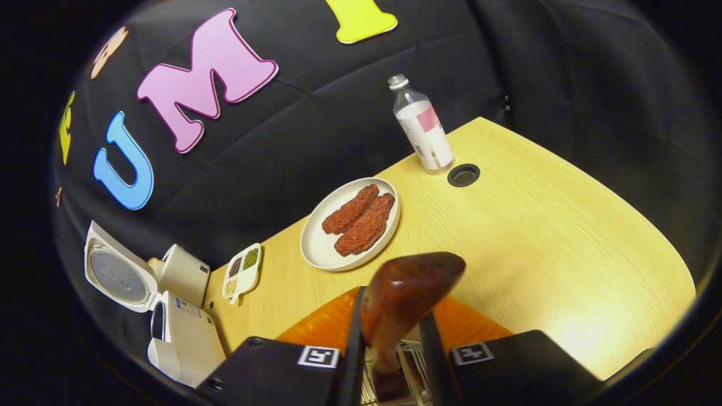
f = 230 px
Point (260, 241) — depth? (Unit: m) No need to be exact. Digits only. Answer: 0.69
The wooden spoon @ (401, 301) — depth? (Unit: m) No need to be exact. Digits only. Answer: 0.07
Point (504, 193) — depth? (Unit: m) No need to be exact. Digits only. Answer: 0.28
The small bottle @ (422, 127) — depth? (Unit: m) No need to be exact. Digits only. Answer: 0.33
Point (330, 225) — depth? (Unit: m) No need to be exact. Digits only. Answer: 0.42
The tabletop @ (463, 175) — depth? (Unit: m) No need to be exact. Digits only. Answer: 0.35
